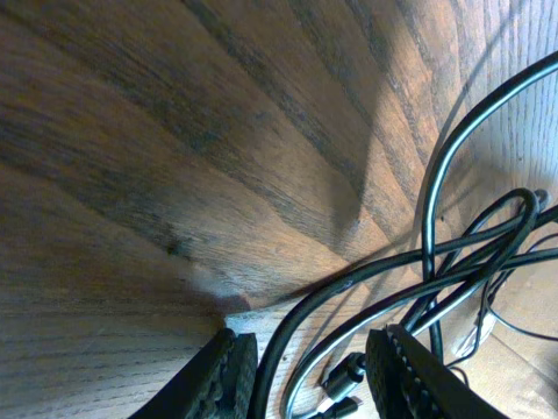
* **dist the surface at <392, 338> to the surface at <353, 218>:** 3.6 centimetres
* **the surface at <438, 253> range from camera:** 13.9 centimetres
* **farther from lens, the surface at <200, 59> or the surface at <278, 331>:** the surface at <278, 331>
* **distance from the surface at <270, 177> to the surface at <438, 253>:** 9.3 centimetres
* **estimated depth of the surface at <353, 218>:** 10.6 centimetres
